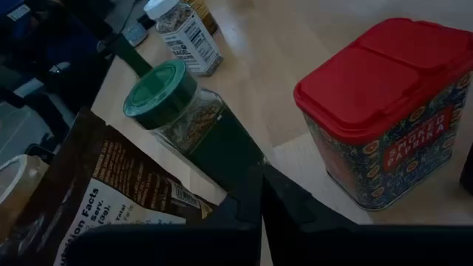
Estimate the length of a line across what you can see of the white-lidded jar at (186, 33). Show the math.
Physical size ≈ 5.3 cm
Endpoints: (168, 46), (202, 22)
Size in the image = √((202 - 168)² + (46 - 22)²) = 42 px
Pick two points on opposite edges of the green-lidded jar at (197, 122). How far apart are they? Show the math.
Physical size ≈ 4.1 cm
Endpoints: (174, 148), (221, 98)
Size in the image = √((221 - 174)² + (148 - 98)²) = 69 px
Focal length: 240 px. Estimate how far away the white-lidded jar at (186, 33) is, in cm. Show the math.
Distance = focal length × physical size / size in the image = 240 × 5.3 / 42 = 30.3 cm
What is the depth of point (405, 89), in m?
0.09
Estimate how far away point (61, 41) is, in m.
0.79
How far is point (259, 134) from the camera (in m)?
0.23
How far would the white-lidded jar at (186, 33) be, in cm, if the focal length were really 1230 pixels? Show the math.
Distance = focal length × physical size / size in the image = 1230 × 5.3 / 42 = 155.2 cm
